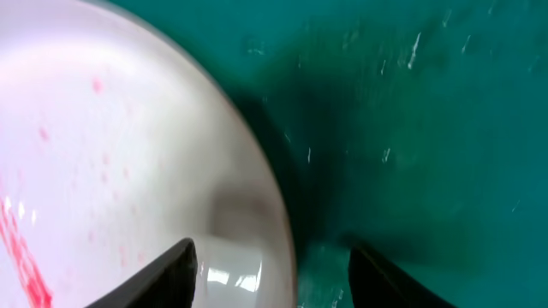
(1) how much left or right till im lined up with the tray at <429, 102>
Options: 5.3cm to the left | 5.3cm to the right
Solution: 5.3cm to the right
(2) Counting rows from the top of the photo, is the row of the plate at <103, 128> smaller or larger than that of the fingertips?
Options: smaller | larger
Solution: smaller
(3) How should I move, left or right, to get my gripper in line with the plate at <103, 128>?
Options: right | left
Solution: left
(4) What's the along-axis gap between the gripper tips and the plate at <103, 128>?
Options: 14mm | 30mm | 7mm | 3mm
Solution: 30mm
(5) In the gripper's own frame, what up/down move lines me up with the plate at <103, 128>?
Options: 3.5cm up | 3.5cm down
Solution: 3.5cm up
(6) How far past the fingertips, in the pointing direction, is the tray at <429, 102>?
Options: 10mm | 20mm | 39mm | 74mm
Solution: 20mm
